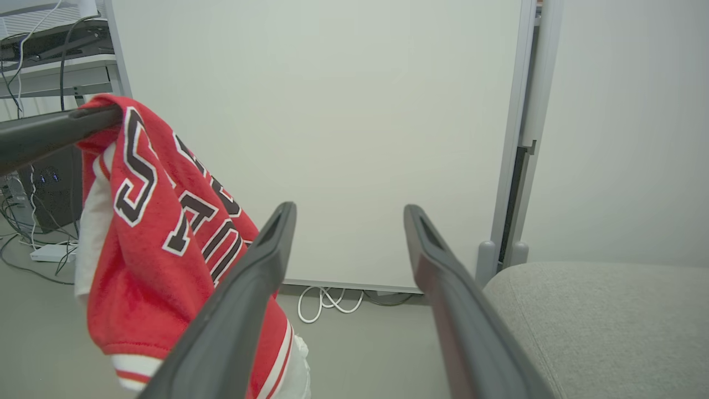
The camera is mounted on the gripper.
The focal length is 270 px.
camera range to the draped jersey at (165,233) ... 5.9 inches
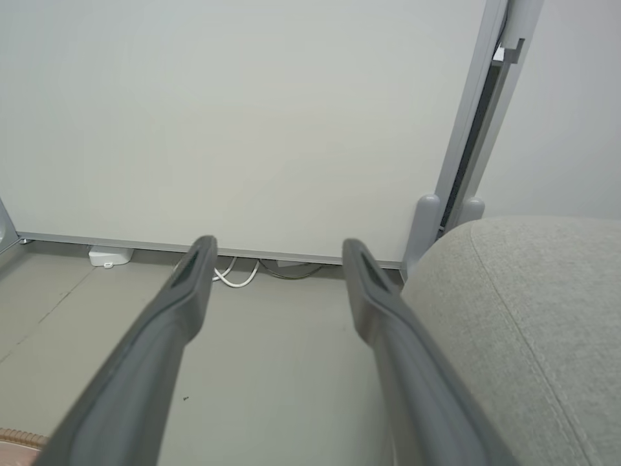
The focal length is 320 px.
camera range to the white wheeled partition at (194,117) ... 21.6 inches
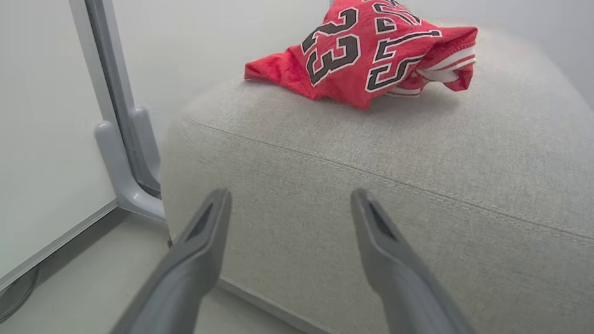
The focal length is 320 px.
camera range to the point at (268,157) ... 13.1 inches
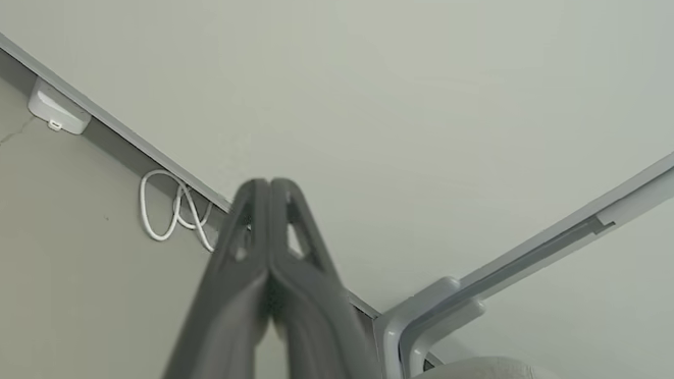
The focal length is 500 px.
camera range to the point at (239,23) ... 26.3 inches
